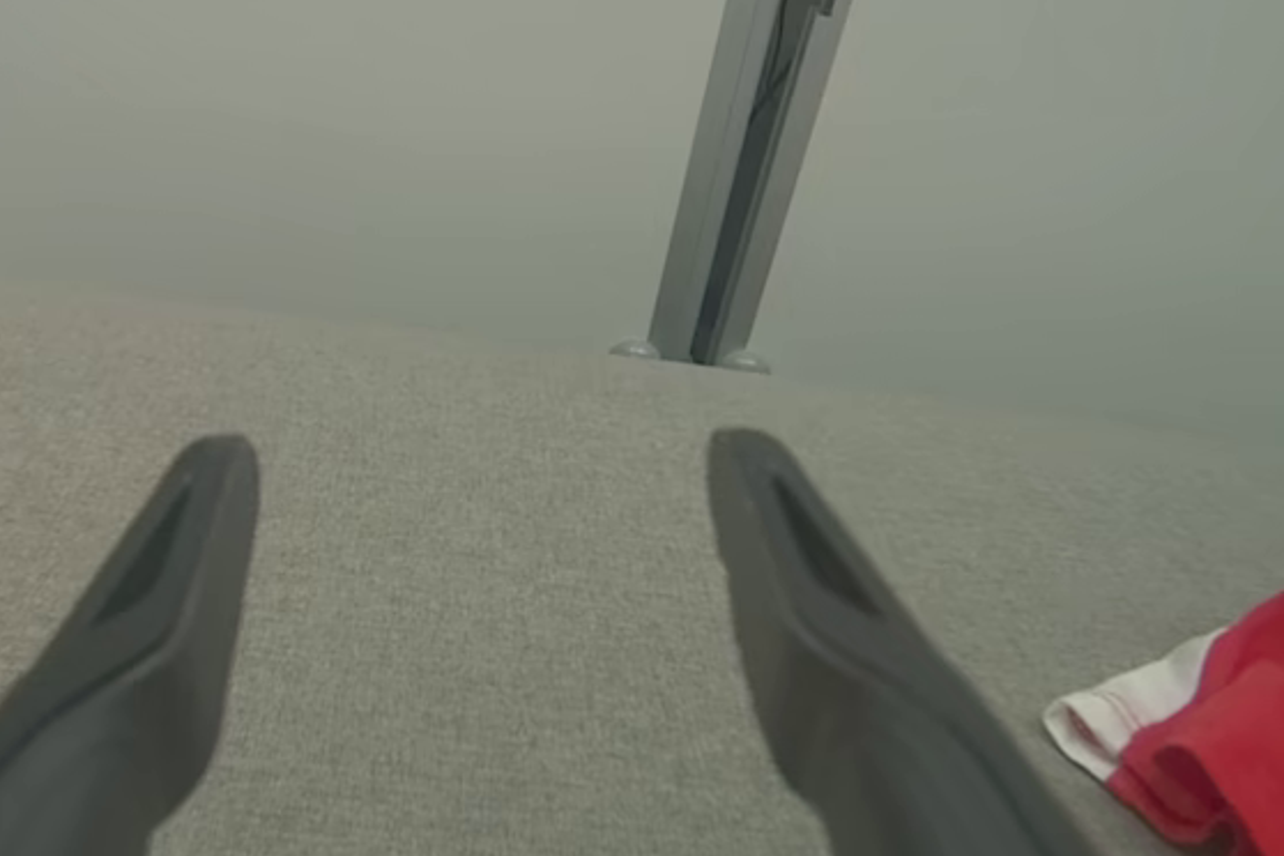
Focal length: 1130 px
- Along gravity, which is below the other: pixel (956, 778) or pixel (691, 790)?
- pixel (691, 790)
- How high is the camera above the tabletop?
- approximately 0.195 m
